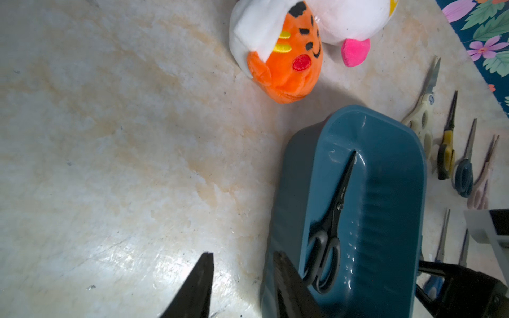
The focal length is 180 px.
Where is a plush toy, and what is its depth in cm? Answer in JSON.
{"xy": [274, 34], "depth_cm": 13.2}
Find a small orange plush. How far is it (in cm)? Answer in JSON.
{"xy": [287, 75], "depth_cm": 14.5}
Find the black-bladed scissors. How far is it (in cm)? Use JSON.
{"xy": [326, 235], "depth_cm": 21.4}
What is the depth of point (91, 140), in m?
0.138
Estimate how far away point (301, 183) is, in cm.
15.4
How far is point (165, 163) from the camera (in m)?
0.158
